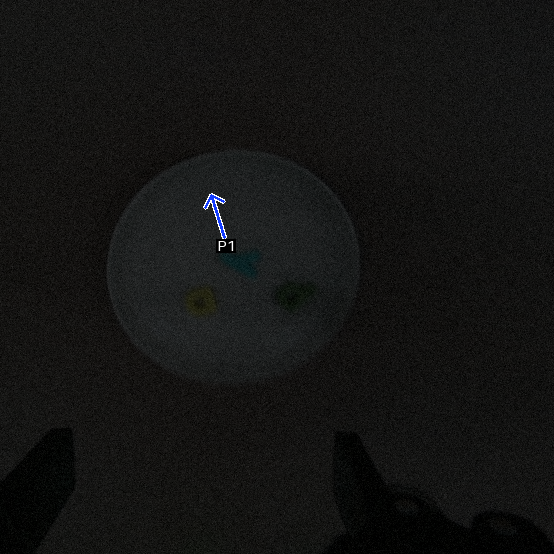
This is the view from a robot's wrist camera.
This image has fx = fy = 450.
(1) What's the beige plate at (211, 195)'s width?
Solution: 19.8 cm
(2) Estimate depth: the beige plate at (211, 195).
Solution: 34.3 cm
